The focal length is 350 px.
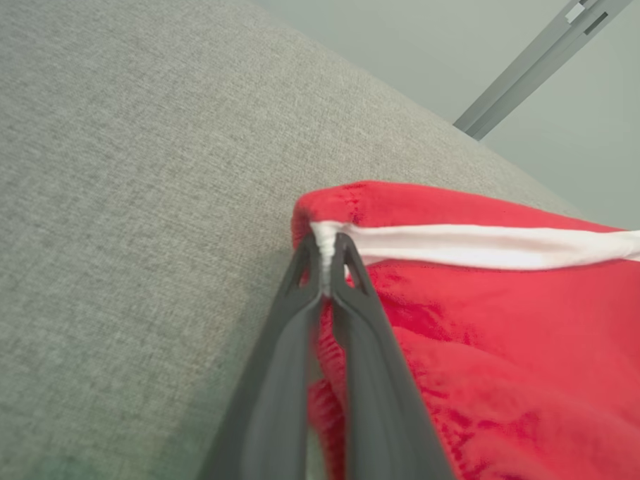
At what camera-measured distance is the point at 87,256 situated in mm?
99

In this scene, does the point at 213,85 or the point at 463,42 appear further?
the point at 463,42

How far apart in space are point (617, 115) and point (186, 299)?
2.476 feet

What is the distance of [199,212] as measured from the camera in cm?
12.3

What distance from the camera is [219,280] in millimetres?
113

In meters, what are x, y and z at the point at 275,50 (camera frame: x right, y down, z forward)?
(-0.029, -0.122, 0.214)

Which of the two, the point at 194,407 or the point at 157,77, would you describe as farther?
the point at 157,77

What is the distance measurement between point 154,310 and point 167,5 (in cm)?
17.9

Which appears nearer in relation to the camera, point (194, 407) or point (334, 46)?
point (194, 407)

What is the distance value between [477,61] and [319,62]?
0.423m

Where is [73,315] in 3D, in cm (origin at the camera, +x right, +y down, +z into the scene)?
(-6.6, 2.0, 9.0)

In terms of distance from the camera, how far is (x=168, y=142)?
0.434 feet

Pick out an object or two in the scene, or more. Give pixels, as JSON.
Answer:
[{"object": "garment", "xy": [534, 349]}]

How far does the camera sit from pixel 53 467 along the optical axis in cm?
7.5

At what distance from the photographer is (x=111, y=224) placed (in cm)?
10.7

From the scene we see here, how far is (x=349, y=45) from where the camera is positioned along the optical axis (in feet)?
1.776

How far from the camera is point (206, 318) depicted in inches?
4.15

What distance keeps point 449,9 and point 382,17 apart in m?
0.097
